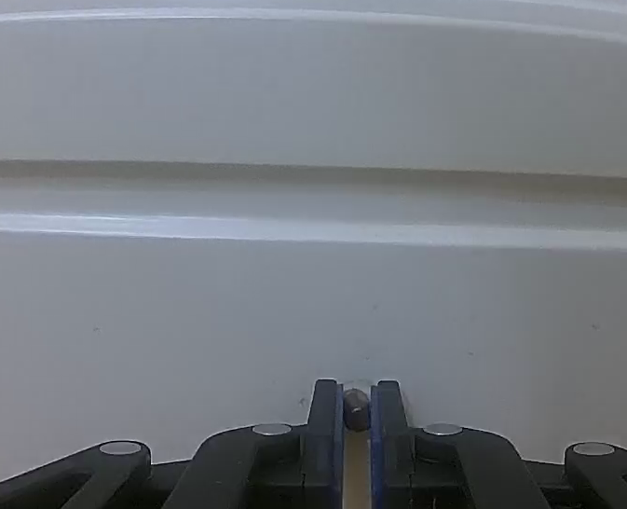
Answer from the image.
Pixel (398, 204) and pixel (118, 489): which is further from the camera?
=> Pixel (398, 204).
Would you say pixel (519, 298) lies more than 0.3 m from where the camera is? (Y/N)
=> N.
Looking at this photo, what's the depth of pixel (127, 353)?
=> 0.147 m.
Report the depth value at pixel (103, 244).
=> 0.143 m.
Looking at this photo, what's the depth of pixel (170, 122)?
=> 0.136 m.
I'm wondering how far pixel (519, 298) is from pixel (170, 122).
=> 0.082 m.
what depth is pixel (299, 254) at
=> 0.143 m.
